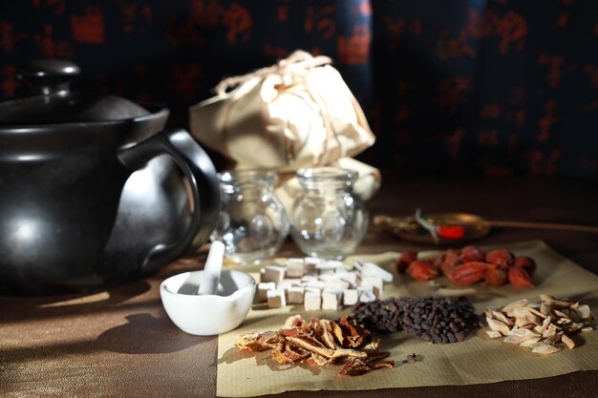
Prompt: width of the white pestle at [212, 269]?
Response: Side to side, the width of the white pestle at [212, 269] is about 12 millimeters.

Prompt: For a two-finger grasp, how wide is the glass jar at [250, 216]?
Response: The width across the glass jar at [250, 216] works out to 51 millimeters.

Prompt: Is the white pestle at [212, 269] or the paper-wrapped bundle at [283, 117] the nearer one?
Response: Looking at the white pestle at [212, 269] and the paper-wrapped bundle at [283, 117], the camera sits closer to the white pestle.

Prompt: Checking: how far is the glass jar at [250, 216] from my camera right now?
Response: The depth of the glass jar at [250, 216] is 871 millimeters.

